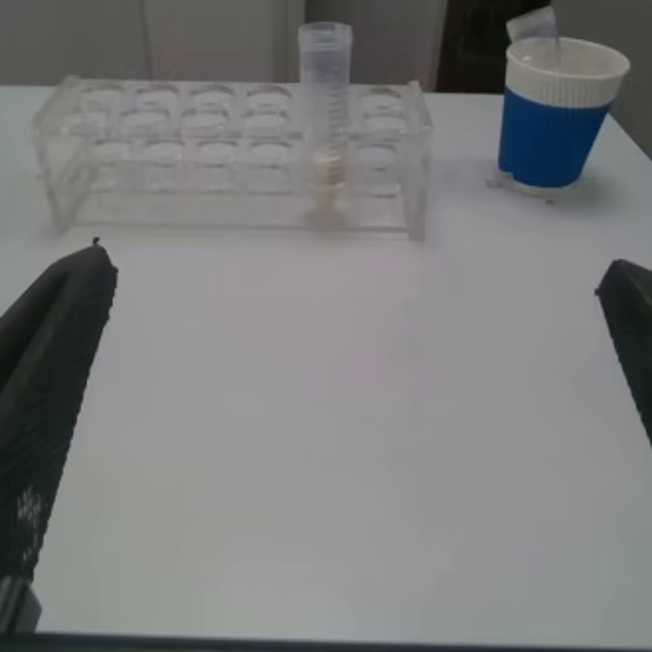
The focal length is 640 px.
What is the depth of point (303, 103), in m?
0.383
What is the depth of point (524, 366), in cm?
32.7
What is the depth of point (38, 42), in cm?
134.4
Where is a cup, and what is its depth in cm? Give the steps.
Position in the image: (566, 72)
Edges: (556, 191), (570, 37)
Span in pixels = √((570 − 556)² + (191 − 37)²) = 155 px
Real span ≈ 10.4 cm
Distance from the camera = focal length × real span ÷ span in pixels = 640 × 10.4 ÷ 155 = 42.9 cm
